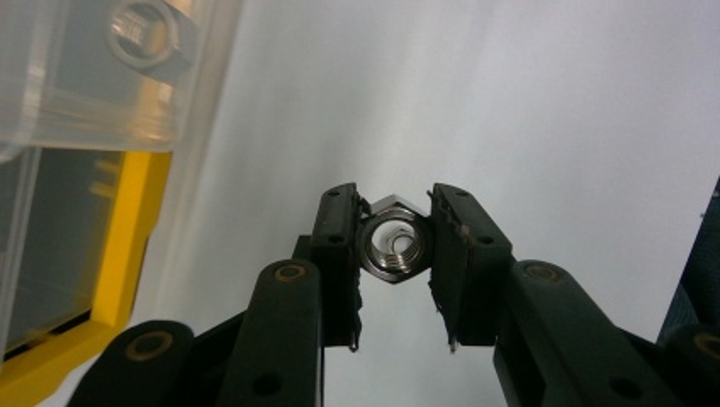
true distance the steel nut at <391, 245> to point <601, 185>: 198 mm
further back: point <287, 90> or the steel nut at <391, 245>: point <287, 90>
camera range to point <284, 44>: 228 mm
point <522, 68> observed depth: 221 mm
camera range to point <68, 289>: 204 mm
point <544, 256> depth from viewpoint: 231 mm
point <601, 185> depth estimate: 225 mm
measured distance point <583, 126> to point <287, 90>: 182 mm
